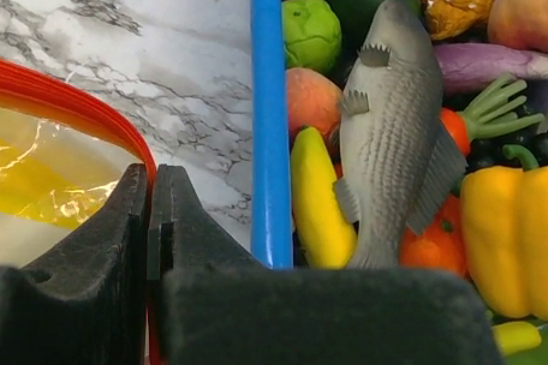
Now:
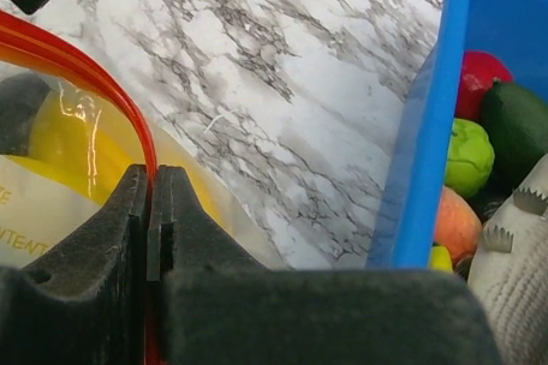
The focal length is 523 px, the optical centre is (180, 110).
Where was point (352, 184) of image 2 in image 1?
[223, 94]
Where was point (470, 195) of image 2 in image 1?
[328, 67]
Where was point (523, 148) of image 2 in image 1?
[361, 6]
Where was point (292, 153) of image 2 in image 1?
[156, 85]
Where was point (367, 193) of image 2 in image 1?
[239, 99]
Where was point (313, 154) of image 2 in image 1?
[177, 79]
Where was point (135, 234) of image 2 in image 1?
on the gripper
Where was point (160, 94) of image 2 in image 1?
hidden
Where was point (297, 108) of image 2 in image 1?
[149, 39]
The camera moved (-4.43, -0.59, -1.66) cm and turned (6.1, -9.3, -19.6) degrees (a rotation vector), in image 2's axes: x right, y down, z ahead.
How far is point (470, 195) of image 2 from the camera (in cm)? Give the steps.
Match in image 1: (328, 67)
Lens distortion: small
Corrected for the turn = (328, 67) rotated by (-6.1, 9.3, 19.6) degrees = (420, 191)
Parallax in x = 420 - 470 = -50 px
Pixels from centre = 420 - 180 = 240 px
Depth = (focal length × move right - pixels from centre × move ahead) / parallax = (523 × (-4.43) - 240 × (-1.66)) / (-50) = (-2316.89 - (-398.4)) / (-50) = -1918.49 / (-50) = 38.4 cm
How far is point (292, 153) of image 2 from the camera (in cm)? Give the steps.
Match in image 1: (156, 85)
Lens distortion: small
Corrected for the turn = (156, 85) rotated by (-6.1, 9.3, 19.6) degrees = (240, 148)
Parallax in x = 240 - 292 = -52 px
Pixels from centre = 240 - 180 = 60 px
Depth = (focal length × move right - pixels from centre × move ahead) / parallax = (523 × (-4.43) - 60 × (-1.66)) / (-52) = (-2316.89 - (-99.6)) / (-52) = -2217.29 / (-52) = 42.6 cm
